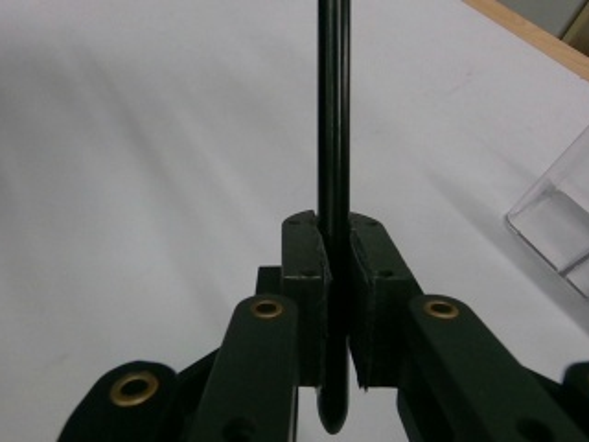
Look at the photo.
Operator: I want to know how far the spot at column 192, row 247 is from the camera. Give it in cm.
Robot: About 19.3 cm.
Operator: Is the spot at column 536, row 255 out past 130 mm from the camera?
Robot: Yes
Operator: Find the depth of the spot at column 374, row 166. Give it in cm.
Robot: Roughly 24.4 cm from the viewpoint.
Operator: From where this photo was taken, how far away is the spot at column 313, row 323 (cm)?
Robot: The depth is 7.3 cm.
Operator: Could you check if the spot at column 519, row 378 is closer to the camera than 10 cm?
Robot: Yes
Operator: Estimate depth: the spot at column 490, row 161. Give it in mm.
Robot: I'd say 262 mm.
